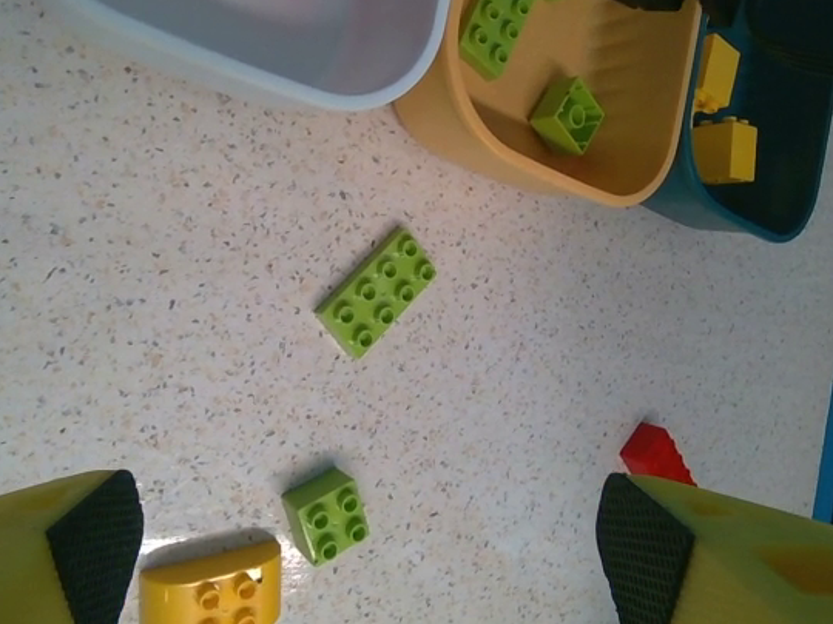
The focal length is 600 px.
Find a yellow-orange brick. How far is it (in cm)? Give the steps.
Pixel: (212, 590)
Edges: (140, 619), (280, 583)
Size in the image = √((280 - 140)² + (619 - 583)²) = 145 px
True size ≈ 6.0 cm
Distance = focal length · true size / size in the image = 600 · 6.0 / 145 = 24.8 cm
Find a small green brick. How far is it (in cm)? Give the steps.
Pixel: (326, 513)
Edges: (309, 480), (344, 550)
Size in the image = √((344 - 309)² + (550 - 480)²) = 78 px
True size ≈ 3.6 cm
Distance = focal length · true size / size in the image = 600 · 3.6 / 78 = 27.7 cm
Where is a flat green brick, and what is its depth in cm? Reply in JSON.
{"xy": [377, 295], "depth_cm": 29.3}
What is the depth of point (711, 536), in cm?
6.8
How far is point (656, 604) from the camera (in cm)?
7.7
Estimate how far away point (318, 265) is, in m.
0.29
